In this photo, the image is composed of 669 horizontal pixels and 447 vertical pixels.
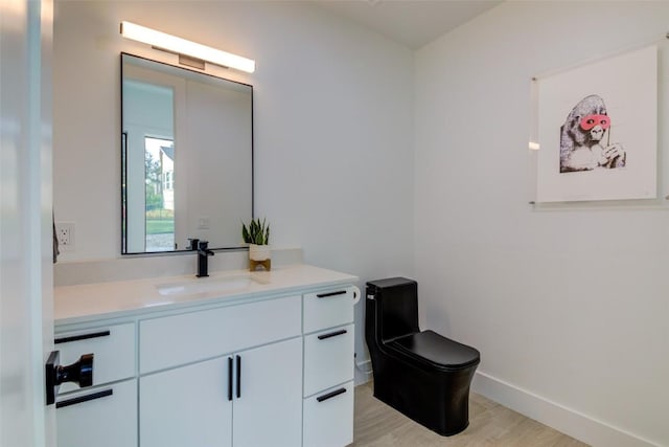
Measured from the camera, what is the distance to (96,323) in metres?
1.05

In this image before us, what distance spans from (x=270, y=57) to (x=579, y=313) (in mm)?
2282

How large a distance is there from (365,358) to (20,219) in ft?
7.69

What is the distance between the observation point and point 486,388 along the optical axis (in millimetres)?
2262

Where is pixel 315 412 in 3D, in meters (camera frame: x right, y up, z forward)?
(-0.09, -0.88, 1.56)

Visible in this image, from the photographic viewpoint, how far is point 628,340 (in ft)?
5.49

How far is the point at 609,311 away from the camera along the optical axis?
1.73 m

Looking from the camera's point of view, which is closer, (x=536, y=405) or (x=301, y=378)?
(x=301, y=378)

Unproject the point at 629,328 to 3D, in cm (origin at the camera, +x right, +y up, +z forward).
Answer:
(147, -52, 167)

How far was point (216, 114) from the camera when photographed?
6.02 feet

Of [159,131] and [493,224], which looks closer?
[159,131]

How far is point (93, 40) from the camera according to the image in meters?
1.49

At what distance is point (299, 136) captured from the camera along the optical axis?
2.12 meters

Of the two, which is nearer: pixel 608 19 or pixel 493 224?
pixel 608 19

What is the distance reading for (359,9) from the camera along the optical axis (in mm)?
2213

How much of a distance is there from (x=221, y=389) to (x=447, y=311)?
5.80 ft

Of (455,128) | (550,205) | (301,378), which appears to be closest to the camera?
(301,378)

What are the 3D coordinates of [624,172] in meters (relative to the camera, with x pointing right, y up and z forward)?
(1.43, 0.25, 1.65)

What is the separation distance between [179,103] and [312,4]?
3.65 ft

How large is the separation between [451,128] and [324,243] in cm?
128

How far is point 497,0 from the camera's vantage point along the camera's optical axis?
7.00ft

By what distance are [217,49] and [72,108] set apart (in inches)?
29.6

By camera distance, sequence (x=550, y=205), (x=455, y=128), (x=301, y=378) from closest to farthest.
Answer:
1. (x=301, y=378)
2. (x=550, y=205)
3. (x=455, y=128)
